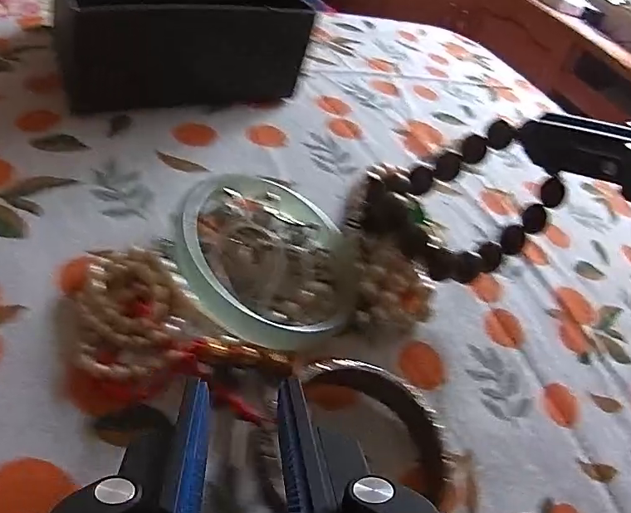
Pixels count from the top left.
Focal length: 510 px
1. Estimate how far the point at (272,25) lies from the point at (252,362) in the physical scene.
173 millimetres
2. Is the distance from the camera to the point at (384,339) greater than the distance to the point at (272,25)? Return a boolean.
false
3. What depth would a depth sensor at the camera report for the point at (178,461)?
81 millimetres
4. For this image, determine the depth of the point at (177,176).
213 millimetres
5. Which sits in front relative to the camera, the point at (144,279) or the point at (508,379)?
the point at (144,279)
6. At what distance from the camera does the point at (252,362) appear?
150 millimetres
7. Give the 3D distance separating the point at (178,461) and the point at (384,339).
116 millimetres
